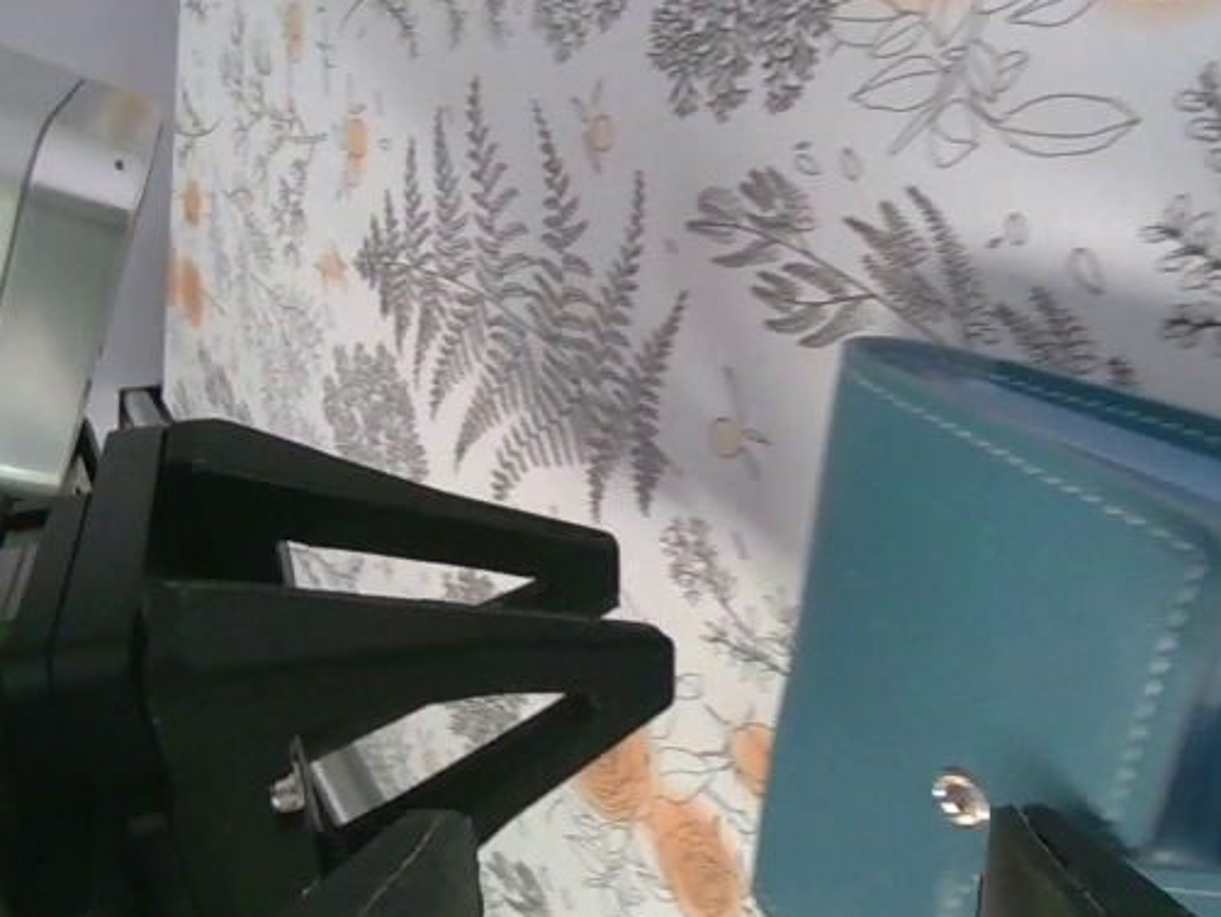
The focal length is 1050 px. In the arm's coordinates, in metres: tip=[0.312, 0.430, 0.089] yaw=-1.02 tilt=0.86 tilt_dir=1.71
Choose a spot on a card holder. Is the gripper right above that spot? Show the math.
Card holder: pixel (1030, 597)
Spot straight below the gripper: (1053, 723)
Error right in the image ≈ -0.004 m
Error up in the image ≈ 0.016 m
Image right, in the arm's axes = (cos(yaw), sin(yaw)) = (cos(-1.02), sin(-1.02)) = (0.523, -0.852)
Image up, in the arm's axes = (-sin(yaw), cos(yaw)) = (0.852, 0.523)
Move = error right × image right + error up × image up = -0.004 × (0.523, -0.852) + 0.016 × (0.852, 0.523) = (0.012, 0.012) m
Target = tip + move = (0.312, 0.430) + (0.012, 0.012) = (0.324, 0.442) m
Length of the move = √(0.012² + 0.012²) = 0.017 m
Lined up (within 0.02 m)? 0.017 < 0.02, so yes
